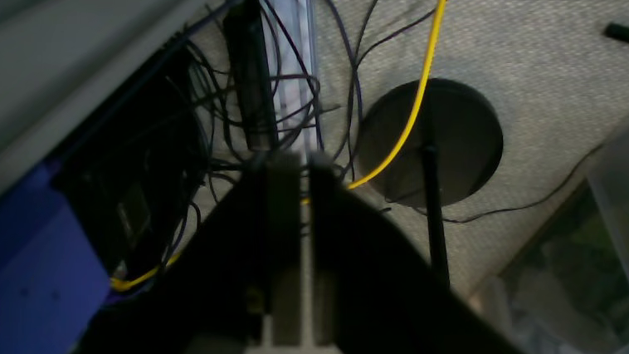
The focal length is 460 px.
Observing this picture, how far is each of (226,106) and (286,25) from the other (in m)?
0.157

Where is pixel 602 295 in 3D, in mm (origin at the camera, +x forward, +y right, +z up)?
(577, 366, -151)

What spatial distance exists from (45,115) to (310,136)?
22.41 inches

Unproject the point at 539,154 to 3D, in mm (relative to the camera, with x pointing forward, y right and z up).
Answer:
(704, 340, 33)

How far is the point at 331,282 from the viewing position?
95 millimetres

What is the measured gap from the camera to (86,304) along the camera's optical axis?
14.6 cm

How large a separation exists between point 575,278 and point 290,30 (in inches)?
20.58

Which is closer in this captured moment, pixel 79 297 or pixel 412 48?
pixel 79 297

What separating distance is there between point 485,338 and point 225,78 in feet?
2.160

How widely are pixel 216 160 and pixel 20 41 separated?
0.610 meters

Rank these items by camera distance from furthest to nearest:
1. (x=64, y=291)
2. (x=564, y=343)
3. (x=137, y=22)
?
(x=564, y=343) > (x=137, y=22) > (x=64, y=291)

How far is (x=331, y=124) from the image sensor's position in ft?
2.349

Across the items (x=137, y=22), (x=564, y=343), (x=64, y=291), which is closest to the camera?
(x=64, y=291)

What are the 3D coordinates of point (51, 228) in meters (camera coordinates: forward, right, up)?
(0.129, -0.077, -0.015)

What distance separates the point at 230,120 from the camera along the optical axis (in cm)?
69.5

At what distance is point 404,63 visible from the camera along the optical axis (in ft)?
2.136

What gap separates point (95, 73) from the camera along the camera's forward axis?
0.580 feet

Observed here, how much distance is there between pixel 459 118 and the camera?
2.182 ft

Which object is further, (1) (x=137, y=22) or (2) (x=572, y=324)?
(2) (x=572, y=324)

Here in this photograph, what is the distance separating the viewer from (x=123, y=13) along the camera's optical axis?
19.6 cm

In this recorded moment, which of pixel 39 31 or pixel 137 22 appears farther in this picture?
pixel 137 22

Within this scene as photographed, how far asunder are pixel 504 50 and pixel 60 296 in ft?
2.044

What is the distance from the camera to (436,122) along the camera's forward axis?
2.212 ft
